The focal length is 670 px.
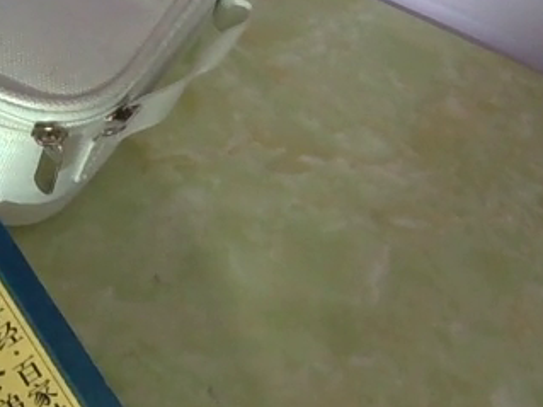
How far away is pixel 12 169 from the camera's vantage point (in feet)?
0.880

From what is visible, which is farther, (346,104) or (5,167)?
(346,104)

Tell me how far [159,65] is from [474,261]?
24.4cm

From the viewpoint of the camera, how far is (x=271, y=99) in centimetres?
42.8

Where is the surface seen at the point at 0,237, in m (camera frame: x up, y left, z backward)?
(-0.014, 0.115, -0.281)

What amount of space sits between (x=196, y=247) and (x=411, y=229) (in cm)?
14.5

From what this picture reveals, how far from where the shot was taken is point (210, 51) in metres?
0.360

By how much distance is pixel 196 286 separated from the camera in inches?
13.36

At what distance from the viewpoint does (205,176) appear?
0.376 meters

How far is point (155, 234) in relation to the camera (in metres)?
0.344

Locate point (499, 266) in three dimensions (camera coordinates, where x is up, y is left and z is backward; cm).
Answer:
(-4.0, -14.7, -43.7)

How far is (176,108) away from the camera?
1.283ft

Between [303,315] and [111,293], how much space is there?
102 millimetres

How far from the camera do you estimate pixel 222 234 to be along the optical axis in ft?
1.184

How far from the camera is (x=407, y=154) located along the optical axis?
45.5 centimetres

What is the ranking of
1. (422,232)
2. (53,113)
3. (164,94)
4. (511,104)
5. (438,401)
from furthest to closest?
(511,104), (422,232), (438,401), (164,94), (53,113)

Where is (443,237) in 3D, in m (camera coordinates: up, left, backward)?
(-0.021, -0.109, -0.429)

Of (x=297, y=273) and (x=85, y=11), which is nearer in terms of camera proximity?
(x=85, y=11)

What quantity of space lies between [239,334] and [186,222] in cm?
6.5

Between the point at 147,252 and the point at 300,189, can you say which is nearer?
the point at 147,252

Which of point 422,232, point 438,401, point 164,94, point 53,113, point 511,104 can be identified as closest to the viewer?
point 53,113

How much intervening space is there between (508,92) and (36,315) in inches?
16.42

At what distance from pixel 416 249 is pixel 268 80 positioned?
0.143m
